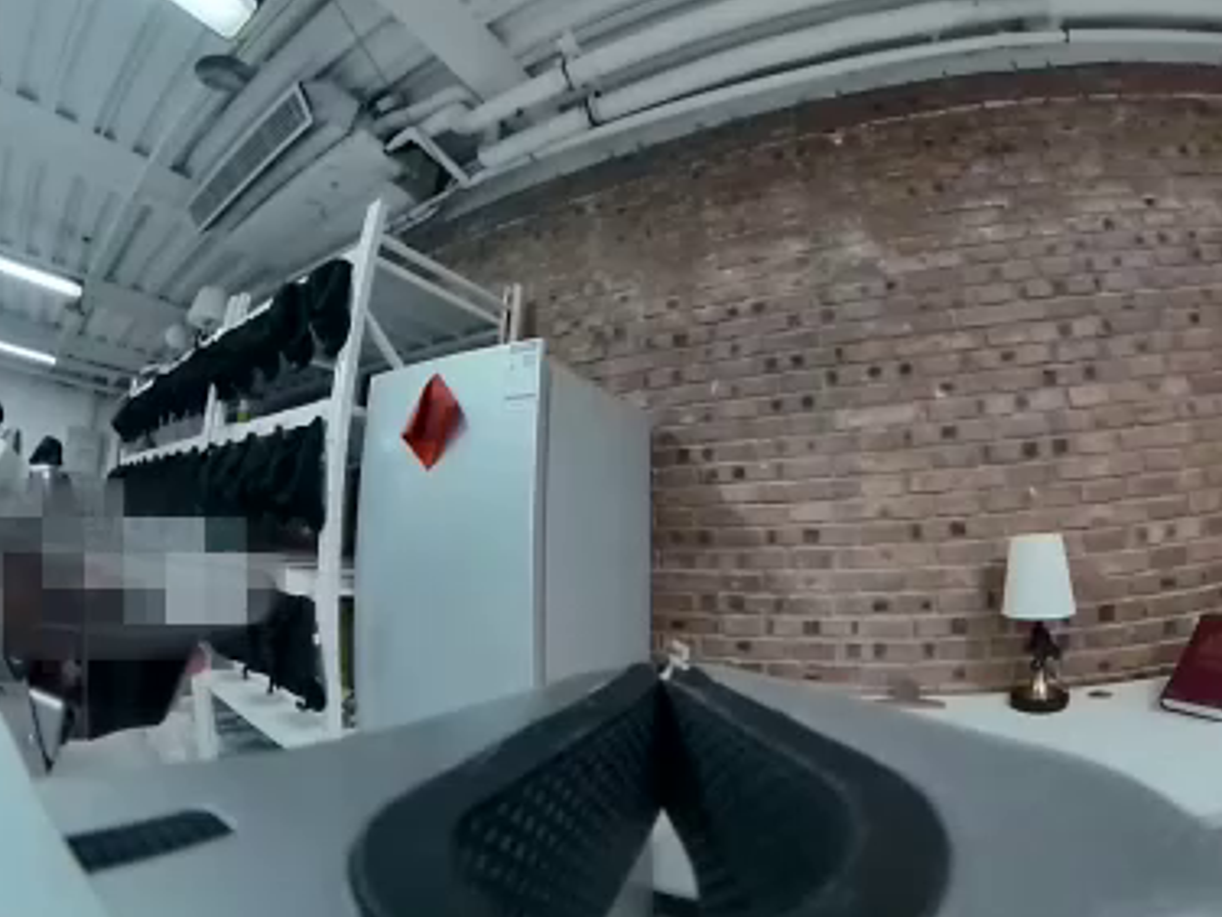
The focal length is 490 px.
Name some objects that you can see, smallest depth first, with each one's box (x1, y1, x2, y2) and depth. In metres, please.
white refrigerator: [354, 341, 650, 728]; 0.825 m
white table lamp: [1001, 533, 1076, 712]; 0.834 m
white metal rack: [120, 202, 523, 745]; 1.440 m

